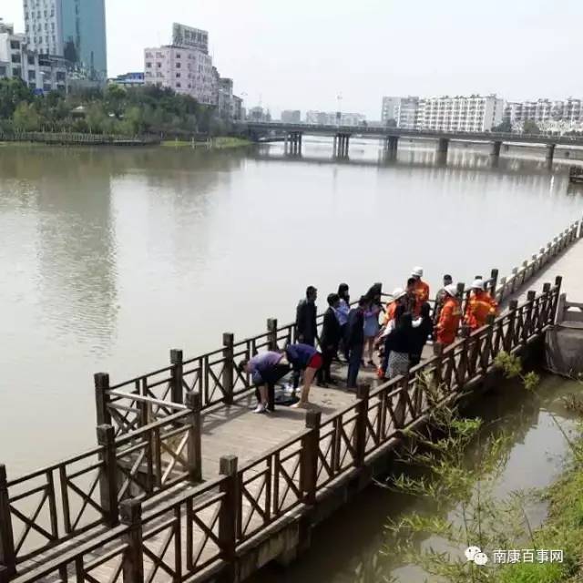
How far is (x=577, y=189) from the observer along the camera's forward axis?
51.1 metres

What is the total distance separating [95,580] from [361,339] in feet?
16.4

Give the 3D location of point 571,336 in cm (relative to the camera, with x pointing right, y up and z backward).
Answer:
(543, -87, -1195)

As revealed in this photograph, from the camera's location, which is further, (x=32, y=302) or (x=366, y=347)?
(x=32, y=302)

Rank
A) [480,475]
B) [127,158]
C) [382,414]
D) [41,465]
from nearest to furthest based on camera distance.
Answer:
[480,475]
[382,414]
[41,465]
[127,158]

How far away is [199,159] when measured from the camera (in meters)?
67.1

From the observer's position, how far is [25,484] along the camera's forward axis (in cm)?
858

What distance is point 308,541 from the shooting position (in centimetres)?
662

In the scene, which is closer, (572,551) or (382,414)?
(572,551)

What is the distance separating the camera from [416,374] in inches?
320

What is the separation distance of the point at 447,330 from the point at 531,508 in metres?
2.91

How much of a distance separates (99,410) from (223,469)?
2.30m

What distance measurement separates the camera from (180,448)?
6523 millimetres

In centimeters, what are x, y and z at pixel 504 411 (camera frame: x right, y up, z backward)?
(378, -213, -1095)

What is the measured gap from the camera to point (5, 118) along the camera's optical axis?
73.7 meters

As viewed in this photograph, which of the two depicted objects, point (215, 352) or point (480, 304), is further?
point (480, 304)

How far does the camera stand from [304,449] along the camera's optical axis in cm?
611

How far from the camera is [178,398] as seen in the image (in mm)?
7906

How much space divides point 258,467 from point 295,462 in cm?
49

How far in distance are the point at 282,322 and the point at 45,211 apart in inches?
740

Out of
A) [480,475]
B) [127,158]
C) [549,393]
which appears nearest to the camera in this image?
[480,475]

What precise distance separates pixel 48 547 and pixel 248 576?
6.06 feet

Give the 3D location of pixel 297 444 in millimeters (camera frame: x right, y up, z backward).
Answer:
(69, -1797, -7215)
